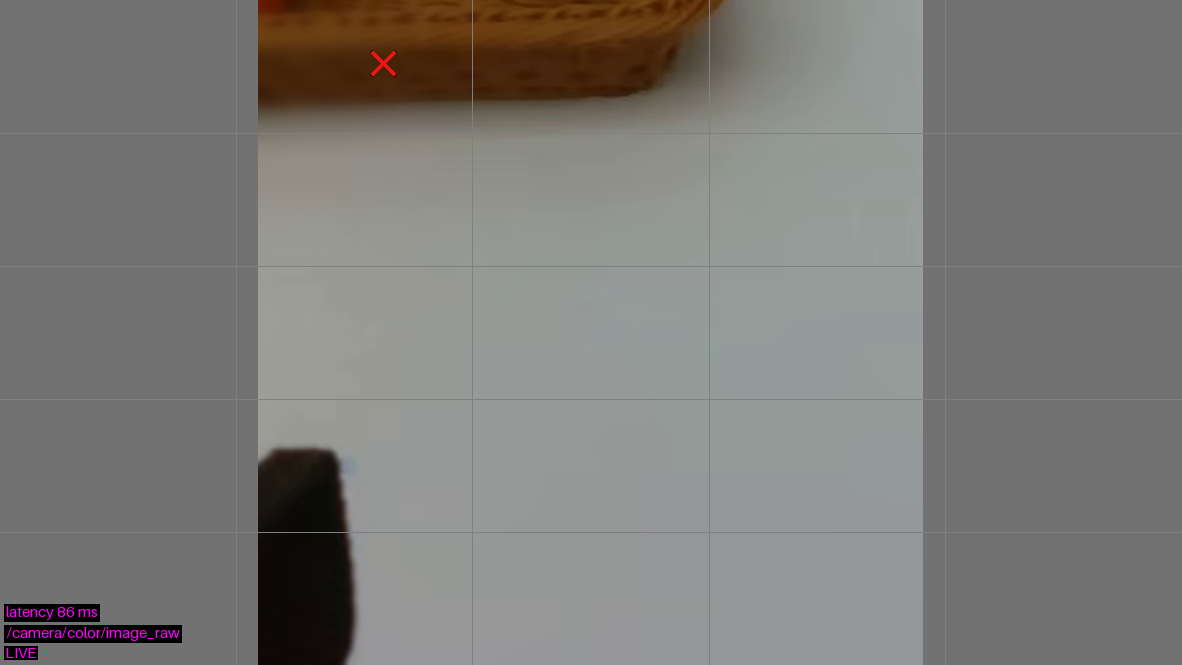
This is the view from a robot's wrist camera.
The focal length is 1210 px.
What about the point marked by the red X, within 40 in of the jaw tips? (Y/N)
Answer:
Y.
